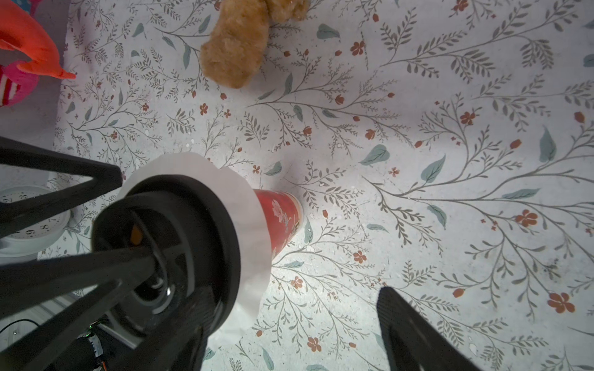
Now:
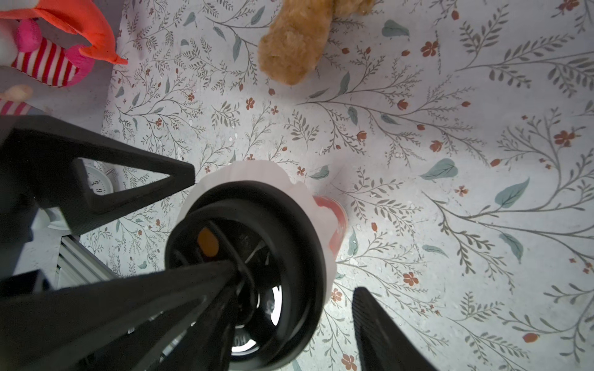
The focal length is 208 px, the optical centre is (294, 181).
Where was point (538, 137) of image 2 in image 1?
[448, 119]
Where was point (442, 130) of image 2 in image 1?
[374, 120]
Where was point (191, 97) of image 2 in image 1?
[146, 107]
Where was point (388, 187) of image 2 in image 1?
[334, 176]
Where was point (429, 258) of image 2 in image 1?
[373, 236]
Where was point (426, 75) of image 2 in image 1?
[356, 72]
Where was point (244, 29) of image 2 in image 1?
[193, 37]
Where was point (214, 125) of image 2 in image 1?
[170, 133]
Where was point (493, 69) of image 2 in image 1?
[409, 63]
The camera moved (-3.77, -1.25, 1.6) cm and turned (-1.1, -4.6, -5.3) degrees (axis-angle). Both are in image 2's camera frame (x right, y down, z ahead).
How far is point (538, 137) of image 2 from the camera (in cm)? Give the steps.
In image 1: (448, 119)
Lens distortion: small
Without the rotation = (448, 119) rotated by (1.1, 4.6, 5.3) degrees = (482, 127)
Disparity in x = 482 - 538 = -56 px
Pixels from centre = 482 - 294 = 188 px
Depth = (focal length * move right - pixels from centre * move ahead) / disparity = (208 * (-3.77) - 188 * 1.6) / (-56) = (-784.16 - 300.8) / (-56) = -1084.96 / (-56) = 19.4 cm
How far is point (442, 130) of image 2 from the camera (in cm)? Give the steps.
In image 1: (374, 120)
Lens distortion: small
Without the rotation = (374, 120) rotated by (1.1, 4.6, 5.3) degrees = (400, 122)
Disparity in x = 400 - 442 = -42 px
Pixels from centre = 400 - 294 = 106 px
Depth = (focal length * move right - pixels from centre * move ahead) / disparity = (208 * (-3.77) - 106 * 1.6) / (-42) = (-784.16 - 169.6) / (-42) = -953.76 / (-42) = 22.7 cm
